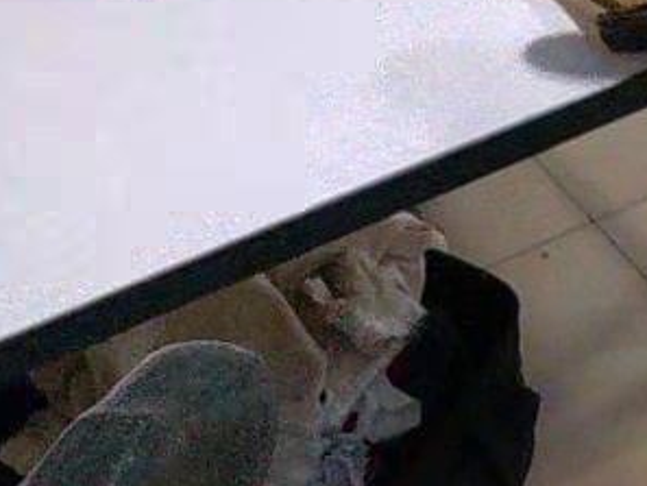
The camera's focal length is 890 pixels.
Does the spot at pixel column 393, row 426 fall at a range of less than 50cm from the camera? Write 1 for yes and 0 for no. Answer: 0
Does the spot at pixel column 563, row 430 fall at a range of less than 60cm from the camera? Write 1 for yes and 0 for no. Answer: 0
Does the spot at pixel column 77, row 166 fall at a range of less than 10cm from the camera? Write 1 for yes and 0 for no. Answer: 0
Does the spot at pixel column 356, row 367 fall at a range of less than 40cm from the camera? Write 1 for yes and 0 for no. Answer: 0
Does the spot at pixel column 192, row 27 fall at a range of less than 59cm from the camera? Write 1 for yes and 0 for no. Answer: 1
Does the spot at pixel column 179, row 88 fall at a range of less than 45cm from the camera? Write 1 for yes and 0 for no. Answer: 1
